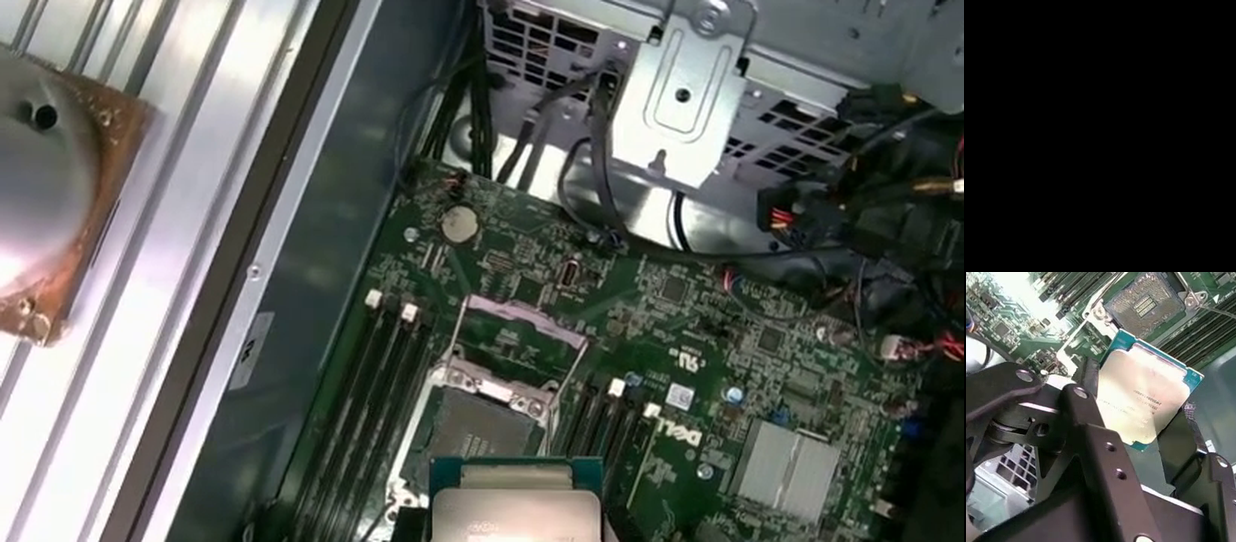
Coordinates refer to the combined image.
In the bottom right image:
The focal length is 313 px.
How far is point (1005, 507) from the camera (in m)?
0.328
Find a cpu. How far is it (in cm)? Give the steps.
Location: (1149, 392)
Endpoints: (1098, 370), (1174, 414)
Size in pixels = sqrt((1174 - 1098)^2 + (414 - 370)^2) = 88 px
Actual size ≈ 4.2 cm
Depth = focal length * actual size / size in pixels = 313 * 4.2 / 88 = 14.9 cm
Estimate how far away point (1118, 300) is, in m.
0.288
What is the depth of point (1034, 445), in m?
0.107
